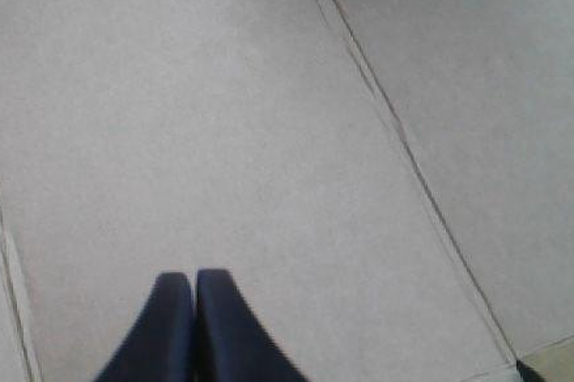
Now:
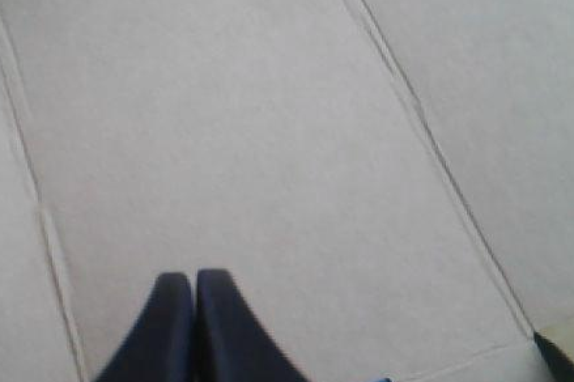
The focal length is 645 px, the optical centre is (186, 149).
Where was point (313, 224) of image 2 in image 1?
[290, 248]
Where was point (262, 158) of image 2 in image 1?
[237, 180]
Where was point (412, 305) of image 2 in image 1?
[395, 335]
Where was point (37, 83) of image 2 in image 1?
[3, 100]
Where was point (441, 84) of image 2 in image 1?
[422, 104]
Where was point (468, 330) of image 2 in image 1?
[454, 362]
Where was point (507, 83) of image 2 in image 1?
[490, 104]
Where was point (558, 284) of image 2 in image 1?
[548, 313]
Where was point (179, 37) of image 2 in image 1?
[153, 54]
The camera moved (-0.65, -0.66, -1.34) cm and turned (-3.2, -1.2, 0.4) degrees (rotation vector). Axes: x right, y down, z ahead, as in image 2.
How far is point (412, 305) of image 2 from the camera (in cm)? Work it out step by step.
In image 1: (395, 335)
Lens distortion: small
Corrected for the turn = (395, 335) rotated by (3.2, 1.2, -0.4) degrees = (408, 296)
Shift in y = 296 - 305 = -9 px, too small to triangulate
Estimated depth ≈ 26.7 cm
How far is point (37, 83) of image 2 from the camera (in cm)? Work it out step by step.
In image 1: (3, 100)
Lens distortion: small
Corrected for the turn = (3, 100) rotated by (3.2, 1.2, -0.4) degrees = (16, 65)
Shift in x = 16 - 37 = -21 px
Pixels from centre = 16 - 186 = -170 px
Depth = (focal length * move right - pixels from centre * move ahead) / shift = (645 * (-0.65) - (-170) * (-1.34)) / (-21) = (-419.25 - 227.8) / (-21) = -647.05 / (-21) = 30.8 cm
